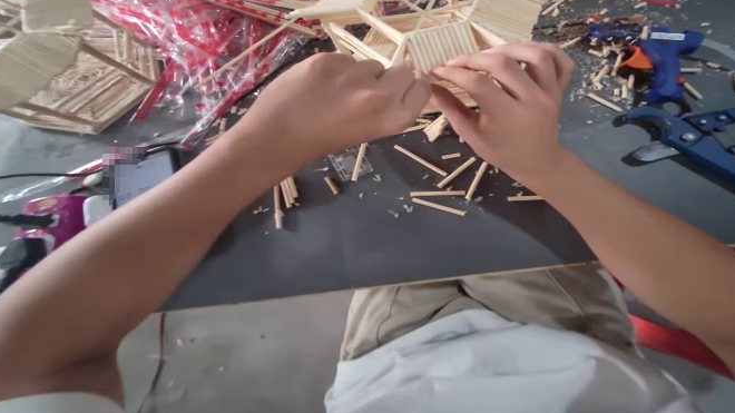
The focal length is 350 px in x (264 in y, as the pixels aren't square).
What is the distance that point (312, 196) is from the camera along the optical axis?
0.38 m

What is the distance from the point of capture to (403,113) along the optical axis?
0.652ft

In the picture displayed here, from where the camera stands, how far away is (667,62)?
281 millimetres

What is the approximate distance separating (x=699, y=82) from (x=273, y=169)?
0.43m

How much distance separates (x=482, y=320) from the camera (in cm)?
41.1

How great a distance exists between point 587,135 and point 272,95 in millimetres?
303

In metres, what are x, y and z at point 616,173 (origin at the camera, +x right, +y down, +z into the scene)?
(0.247, -0.041, 0.317)

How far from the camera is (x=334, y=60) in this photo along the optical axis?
182 millimetres

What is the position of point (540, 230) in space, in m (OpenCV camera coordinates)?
(0.162, 0.028, 0.322)

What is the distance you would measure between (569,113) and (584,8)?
184mm

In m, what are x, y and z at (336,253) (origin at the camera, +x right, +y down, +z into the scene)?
(-0.027, 0.055, 0.368)

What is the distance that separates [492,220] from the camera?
333 mm

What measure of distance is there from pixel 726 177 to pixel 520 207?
190 millimetres

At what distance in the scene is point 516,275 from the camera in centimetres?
39.0

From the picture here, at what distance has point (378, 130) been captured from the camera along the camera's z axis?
0.664 ft

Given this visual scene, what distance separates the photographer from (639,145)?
1.006 ft
